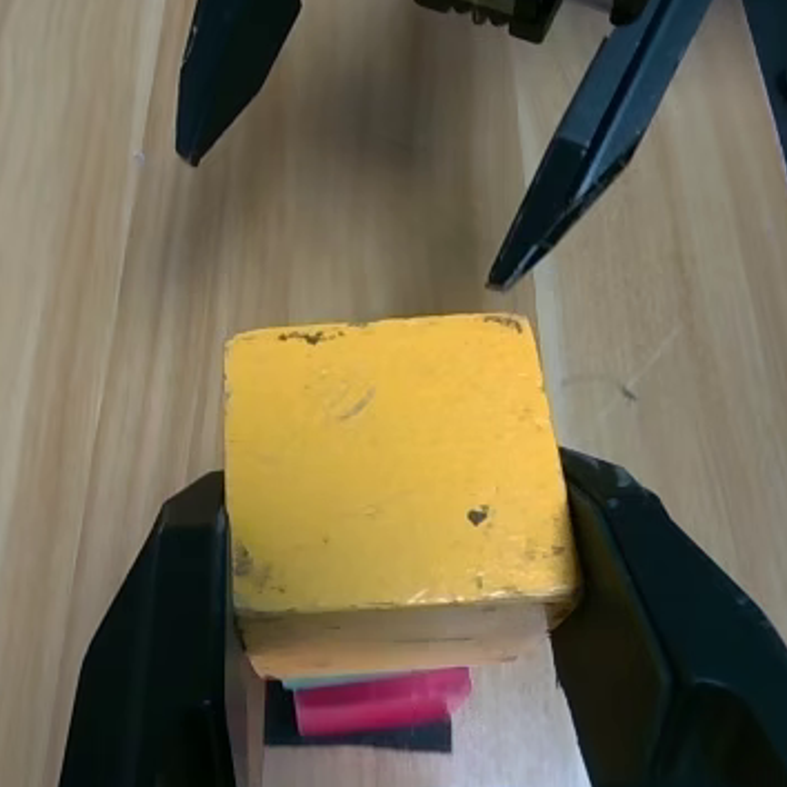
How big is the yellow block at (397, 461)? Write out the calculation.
Actual size ≈ 4.9 cm
Edge pixels: (387, 320), (412, 669)
Apparent size = √((412 − 387)² + (669 − 320)²) = 350 px
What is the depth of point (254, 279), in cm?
29.6
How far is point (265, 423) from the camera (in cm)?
11.3
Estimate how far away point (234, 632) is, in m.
0.101
